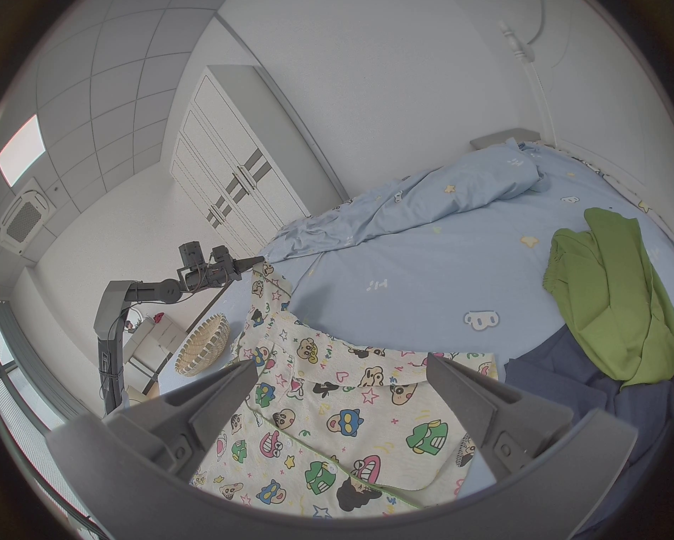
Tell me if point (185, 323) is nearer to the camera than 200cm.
No.
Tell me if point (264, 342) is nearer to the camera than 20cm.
No.
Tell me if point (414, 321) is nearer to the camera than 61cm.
Yes.
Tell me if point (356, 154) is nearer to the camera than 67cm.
No.
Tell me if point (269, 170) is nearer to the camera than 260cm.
Yes.
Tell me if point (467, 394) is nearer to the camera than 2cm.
No.
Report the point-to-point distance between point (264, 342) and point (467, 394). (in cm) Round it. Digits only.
41
